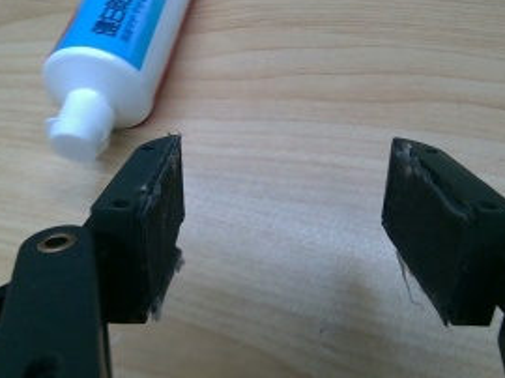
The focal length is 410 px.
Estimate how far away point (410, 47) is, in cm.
17.4
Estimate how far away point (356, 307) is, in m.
0.117
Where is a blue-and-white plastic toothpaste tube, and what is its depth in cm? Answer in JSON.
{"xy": [105, 64], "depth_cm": 12.9}
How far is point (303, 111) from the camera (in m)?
0.158
